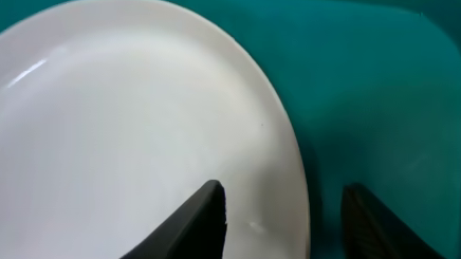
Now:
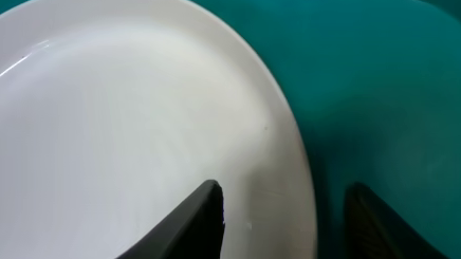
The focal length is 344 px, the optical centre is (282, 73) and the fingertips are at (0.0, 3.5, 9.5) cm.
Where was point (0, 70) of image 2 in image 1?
[13, 77]
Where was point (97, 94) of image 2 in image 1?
[105, 99]
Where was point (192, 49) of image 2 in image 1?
[195, 57]
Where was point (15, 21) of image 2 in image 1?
[27, 32]
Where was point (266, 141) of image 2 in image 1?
[267, 144]
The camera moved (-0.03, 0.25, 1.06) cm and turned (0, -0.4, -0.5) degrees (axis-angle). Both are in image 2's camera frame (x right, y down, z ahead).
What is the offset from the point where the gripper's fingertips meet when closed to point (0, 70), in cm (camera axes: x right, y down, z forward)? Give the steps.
Match in image 1: (13, 77)
Lens distortion: small
Without the rotation = (13, 77) rotated by (0, 0.4, 0.5) degrees = (17, 75)
Parallax in x = 17 - 0 = 17 px
Pixels from centre = 17 - 282 = -265 px
Depth = (focal length · move right - pixels from centre · move ahead) / parallax = (344 · (-0.03) - (-265) · 1.06) / 17 = (-10.32 - (-280.9)) / 17 = 270.58 / 17 = 15.9 cm
Right of the camera ≈ -13.2 cm
Down from the camera ≈ -0.1 cm
From the fingertips = (right, down, depth) - fingertips = (-13.2, -0.1, 15.9) - (0.0, 3.5, 9.5) = (-13.2, -3.6, 6.4) cm
Between the fingers? no
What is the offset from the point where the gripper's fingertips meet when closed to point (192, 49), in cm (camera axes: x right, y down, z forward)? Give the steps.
Match in image 1: (195, 57)
Lens distortion: small
Without the rotation = (195, 57) rotated by (0, 0.4, 0.5) degrees = (198, 56)
Parallax in y = 56 - 49 = 7 px, too small to triangulate
Depth by eye ≈ 13.4 cm
Right of the camera = (x - centre x) · depth / focal length = (192 - 282) · 13.4 / 344 = -3.5 cm
Down from the camera = (y - centre y) · depth / focal length = (49 - 73) · 13.4 / 344 = -0.9 cm
From the fingertips = (right, down, depth) - fingertips = (-3.5, -0.9, 13.4) - (0.0, 3.5, 9.5) = (-3.5, -4.4, 3.9) cm
Between the fingers? no
